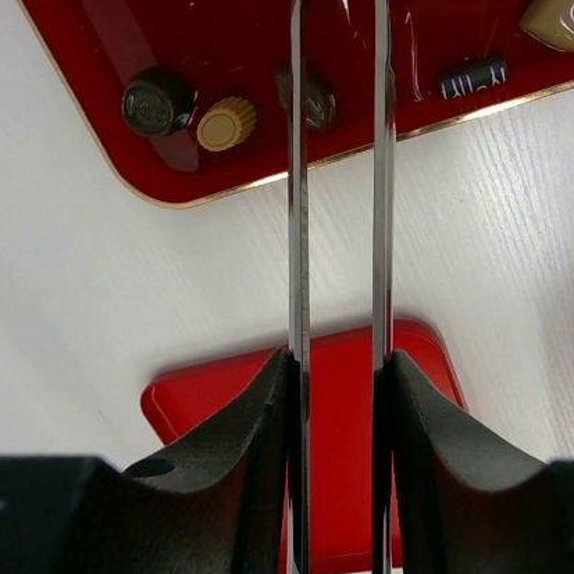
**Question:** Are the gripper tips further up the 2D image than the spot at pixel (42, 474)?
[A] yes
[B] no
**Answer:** A

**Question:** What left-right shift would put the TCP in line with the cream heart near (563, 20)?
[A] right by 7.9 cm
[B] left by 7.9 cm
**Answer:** A

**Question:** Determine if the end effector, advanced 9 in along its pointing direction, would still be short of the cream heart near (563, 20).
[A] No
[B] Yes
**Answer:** A

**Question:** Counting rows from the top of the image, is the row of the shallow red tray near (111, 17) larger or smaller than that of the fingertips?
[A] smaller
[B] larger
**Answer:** A

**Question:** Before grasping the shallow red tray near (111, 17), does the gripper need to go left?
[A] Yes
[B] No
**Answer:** A

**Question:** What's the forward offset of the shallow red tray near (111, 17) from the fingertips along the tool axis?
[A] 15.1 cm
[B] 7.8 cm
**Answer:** A

